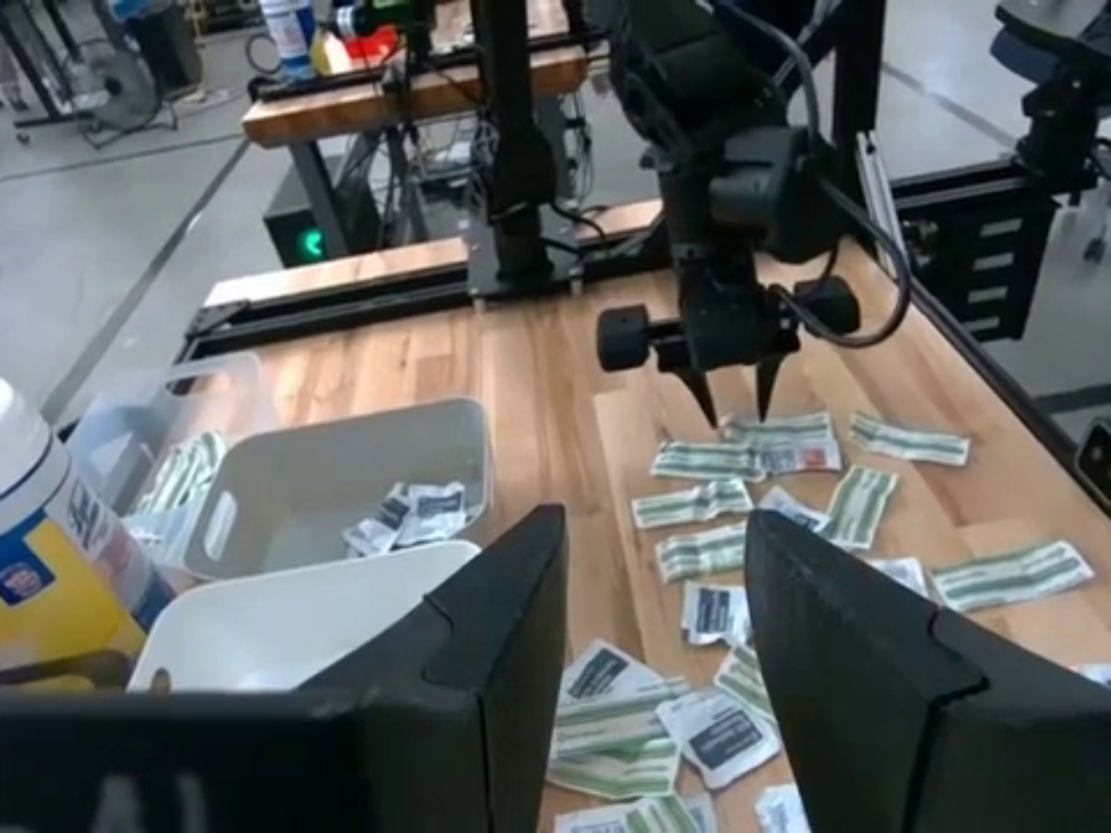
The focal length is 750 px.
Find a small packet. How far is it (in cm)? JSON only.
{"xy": [725, 739], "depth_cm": 40.2}
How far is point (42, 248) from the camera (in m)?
3.478
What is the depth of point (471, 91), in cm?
160.9
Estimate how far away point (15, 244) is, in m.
3.578
